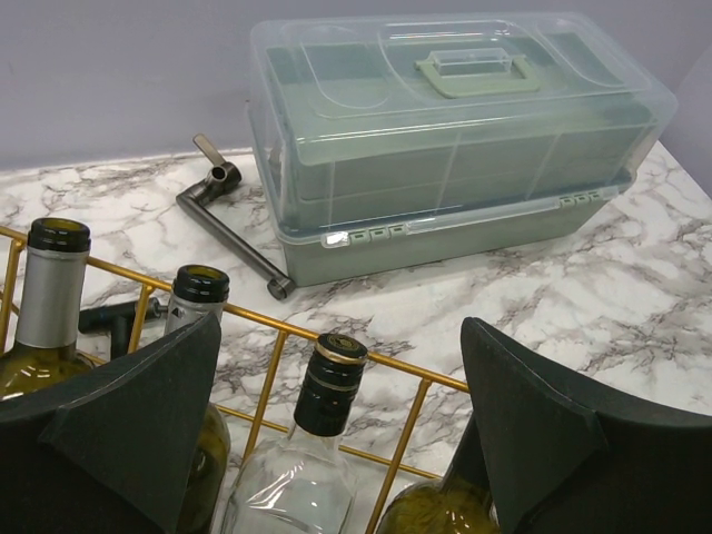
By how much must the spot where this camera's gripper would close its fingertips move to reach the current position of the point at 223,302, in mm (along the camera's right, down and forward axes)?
(-65, -3, 81)

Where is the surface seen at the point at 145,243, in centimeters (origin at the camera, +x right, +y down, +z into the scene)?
(-25.3, -3.5, 51.2)

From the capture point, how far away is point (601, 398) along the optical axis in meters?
0.079

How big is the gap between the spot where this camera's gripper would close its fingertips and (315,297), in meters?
0.352

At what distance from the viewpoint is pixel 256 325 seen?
1.543 ft

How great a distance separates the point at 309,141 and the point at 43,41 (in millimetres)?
343

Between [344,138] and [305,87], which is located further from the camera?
[305,87]

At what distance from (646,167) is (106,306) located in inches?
31.70

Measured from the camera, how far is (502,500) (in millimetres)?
109

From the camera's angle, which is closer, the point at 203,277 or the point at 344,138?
the point at 203,277

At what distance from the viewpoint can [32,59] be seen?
465 mm

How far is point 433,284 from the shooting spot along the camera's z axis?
52.8cm

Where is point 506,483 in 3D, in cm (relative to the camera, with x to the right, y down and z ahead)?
(3.6, 5.1, 10.5)

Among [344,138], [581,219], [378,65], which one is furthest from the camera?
[581,219]

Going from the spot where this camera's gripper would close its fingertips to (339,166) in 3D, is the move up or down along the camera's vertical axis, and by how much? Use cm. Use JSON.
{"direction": "up", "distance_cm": 10.6}

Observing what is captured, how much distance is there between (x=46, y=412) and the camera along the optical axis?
2.75 inches

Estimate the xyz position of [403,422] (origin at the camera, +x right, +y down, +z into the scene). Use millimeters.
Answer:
(43, 148, 432)

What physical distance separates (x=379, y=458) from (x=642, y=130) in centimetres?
41.9

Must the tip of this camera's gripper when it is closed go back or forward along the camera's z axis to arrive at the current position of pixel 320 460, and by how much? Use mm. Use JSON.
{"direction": "forward", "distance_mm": 81}

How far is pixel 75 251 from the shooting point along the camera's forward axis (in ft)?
0.765

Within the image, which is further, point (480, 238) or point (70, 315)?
point (480, 238)

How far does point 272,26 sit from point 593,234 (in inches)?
19.33

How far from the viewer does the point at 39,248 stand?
8.83 inches

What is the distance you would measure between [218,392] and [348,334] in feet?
0.477

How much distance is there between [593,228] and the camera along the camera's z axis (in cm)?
61.4

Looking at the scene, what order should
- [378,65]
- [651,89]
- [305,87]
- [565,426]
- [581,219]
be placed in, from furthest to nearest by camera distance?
1. [581,219]
2. [651,89]
3. [378,65]
4. [305,87]
5. [565,426]

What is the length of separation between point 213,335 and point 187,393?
0.99 inches
